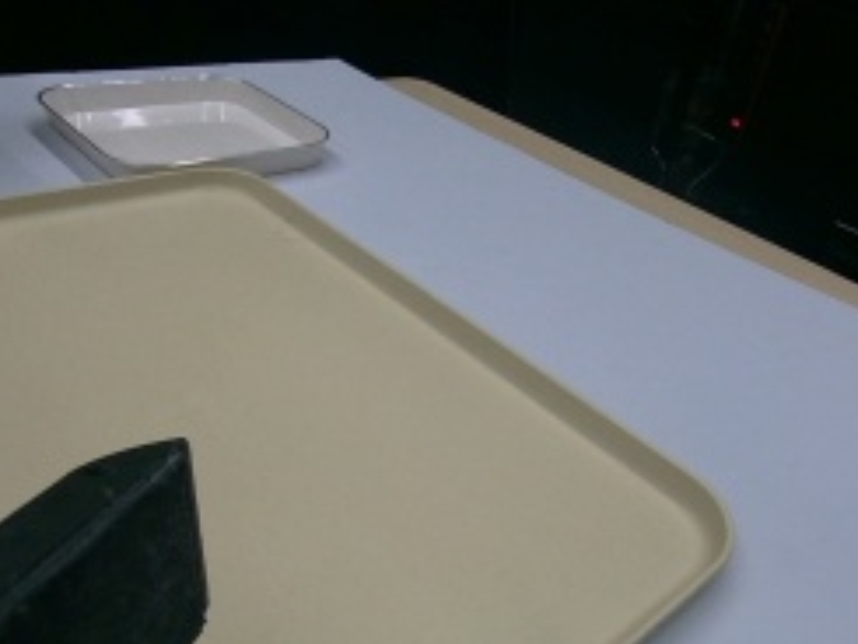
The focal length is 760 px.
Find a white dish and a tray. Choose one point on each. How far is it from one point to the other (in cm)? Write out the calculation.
White dish: at (162, 124), depth ≈ 53.7 cm
Tray: at (460, 537), depth ≈ 27.1 cm
Offset across the image ≈ 33.8 cm
Depth offset = 53.7 − 27.1 = 26.6 cm
Total distance = √(offset across the image² + depth offset²) = √(33.8² + 26.6²) = 43.0 cm
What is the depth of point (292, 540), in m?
0.26
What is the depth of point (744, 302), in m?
0.46
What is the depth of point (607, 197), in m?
0.56
